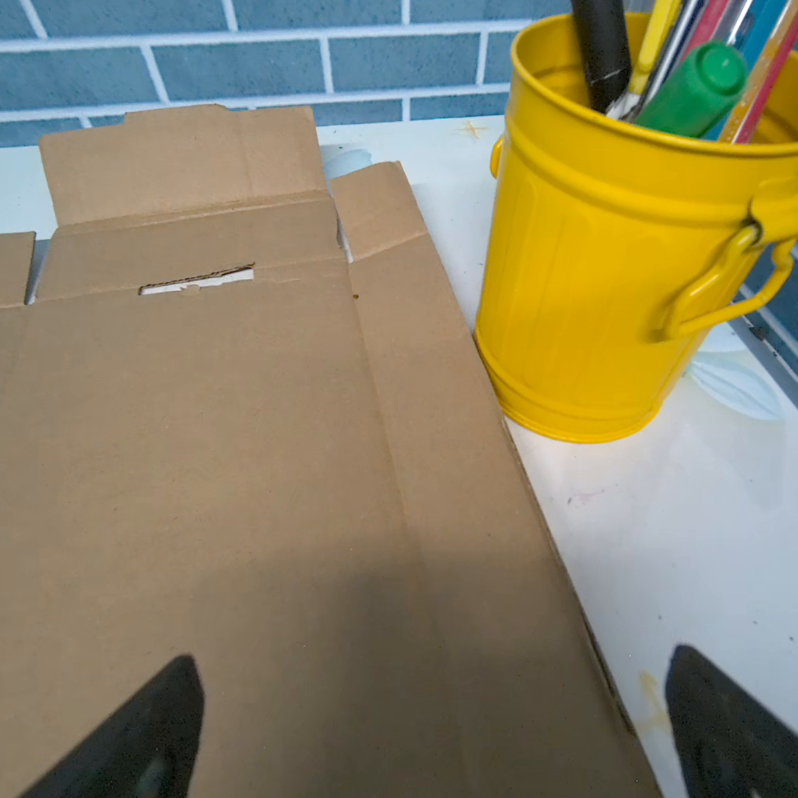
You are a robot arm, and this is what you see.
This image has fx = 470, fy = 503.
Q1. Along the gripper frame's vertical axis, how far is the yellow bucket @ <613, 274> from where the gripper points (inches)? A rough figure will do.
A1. Up: 2 in

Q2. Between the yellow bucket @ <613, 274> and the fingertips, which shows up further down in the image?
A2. The fingertips

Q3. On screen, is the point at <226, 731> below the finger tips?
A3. Yes

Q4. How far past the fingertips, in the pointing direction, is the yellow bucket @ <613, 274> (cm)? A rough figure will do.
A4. 8 cm

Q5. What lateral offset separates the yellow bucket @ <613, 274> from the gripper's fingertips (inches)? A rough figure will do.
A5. Right: 2 in

